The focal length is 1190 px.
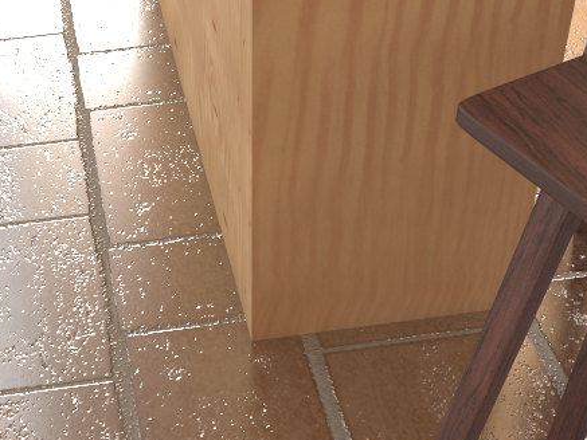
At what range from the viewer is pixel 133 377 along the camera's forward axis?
228 cm

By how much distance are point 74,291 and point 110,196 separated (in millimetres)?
329

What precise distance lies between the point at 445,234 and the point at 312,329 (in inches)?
12.7

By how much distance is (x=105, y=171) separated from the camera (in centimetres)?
280

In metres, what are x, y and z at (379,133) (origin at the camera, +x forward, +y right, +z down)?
(2.11, 0.15, -0.15)

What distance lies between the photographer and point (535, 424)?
222 centimetres

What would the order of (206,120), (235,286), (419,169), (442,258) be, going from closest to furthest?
(419,169)
(442,258)
(235,286)
(206,120)

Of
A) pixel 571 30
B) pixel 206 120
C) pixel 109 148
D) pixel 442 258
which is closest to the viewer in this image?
pixel 442 258

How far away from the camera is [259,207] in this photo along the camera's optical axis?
2159 millimetres

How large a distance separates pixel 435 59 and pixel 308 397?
67 centimetres

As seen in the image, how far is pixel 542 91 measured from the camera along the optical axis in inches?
59.6

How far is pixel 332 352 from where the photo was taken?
7.71ft

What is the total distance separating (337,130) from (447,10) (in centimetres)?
27

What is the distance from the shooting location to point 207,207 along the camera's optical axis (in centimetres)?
270

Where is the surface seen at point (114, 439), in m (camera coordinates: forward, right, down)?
(2.16, -0.33, 0.40)

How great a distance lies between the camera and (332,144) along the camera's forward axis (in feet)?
6.91

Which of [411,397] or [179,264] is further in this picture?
[179,264]

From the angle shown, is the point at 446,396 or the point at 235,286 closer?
the point at 446,396

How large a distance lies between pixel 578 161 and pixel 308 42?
675 millimetres

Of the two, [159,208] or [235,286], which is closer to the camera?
[235,286]

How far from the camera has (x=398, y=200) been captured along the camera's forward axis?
7.29ft

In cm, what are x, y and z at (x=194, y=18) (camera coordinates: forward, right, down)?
(266, -22, -45)

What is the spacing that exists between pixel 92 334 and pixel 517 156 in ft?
3.93
